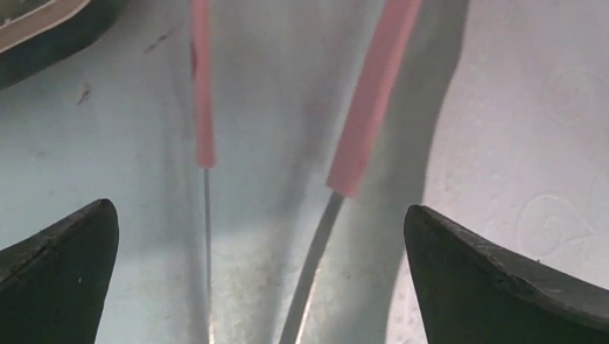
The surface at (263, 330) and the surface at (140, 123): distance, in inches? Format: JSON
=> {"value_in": 3.6}
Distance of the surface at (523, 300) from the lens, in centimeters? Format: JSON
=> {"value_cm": 8.5}
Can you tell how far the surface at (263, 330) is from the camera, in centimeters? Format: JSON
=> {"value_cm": 19.3}
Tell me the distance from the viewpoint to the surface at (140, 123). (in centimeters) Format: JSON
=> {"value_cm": 17.2}
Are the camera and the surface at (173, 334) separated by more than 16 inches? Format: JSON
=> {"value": false}
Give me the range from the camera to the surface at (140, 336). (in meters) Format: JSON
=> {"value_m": 0.180}
